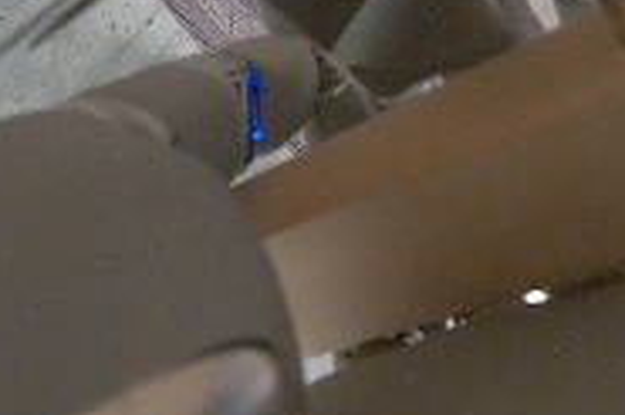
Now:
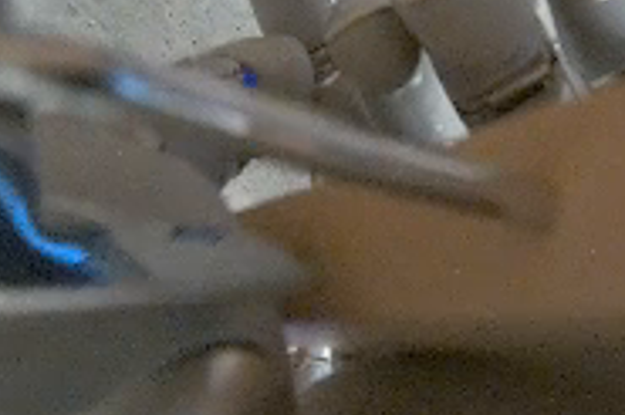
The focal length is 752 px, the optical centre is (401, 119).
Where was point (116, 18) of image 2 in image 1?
out of view
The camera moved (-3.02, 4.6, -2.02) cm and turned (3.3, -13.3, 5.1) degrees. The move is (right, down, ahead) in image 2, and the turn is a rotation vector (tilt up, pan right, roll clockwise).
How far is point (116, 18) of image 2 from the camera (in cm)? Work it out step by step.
Same point in image 1: out of view, so can't triangulate
Depth by eye ≈ 83.3 cm
